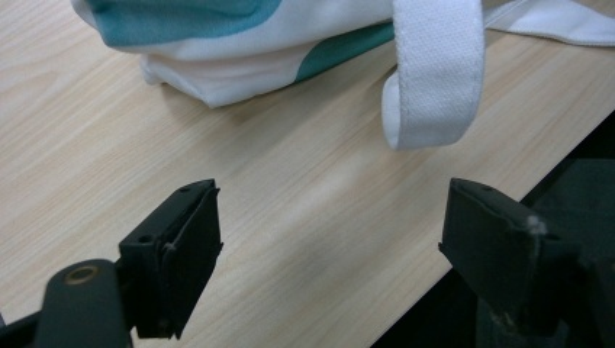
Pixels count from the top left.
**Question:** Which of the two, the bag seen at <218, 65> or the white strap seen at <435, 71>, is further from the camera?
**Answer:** The bag

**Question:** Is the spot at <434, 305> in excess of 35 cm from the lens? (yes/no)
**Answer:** No

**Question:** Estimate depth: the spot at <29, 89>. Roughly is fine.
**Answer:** Approx. 20 cm

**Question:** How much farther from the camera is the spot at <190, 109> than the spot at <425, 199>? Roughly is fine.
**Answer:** Approx. 3 cm

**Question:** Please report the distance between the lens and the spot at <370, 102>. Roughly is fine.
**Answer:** Approx. 18 cm

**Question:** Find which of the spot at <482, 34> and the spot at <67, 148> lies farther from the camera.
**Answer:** The spot at <67, 148>

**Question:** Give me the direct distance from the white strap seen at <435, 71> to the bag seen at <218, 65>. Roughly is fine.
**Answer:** Approx. 10 cm

